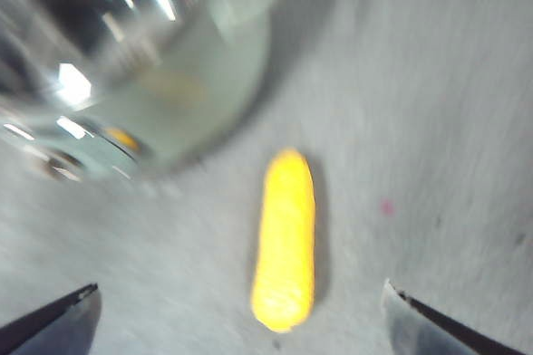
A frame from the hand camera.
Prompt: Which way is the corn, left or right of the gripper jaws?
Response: Right.

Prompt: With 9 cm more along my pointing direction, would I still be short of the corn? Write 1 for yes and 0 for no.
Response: 1

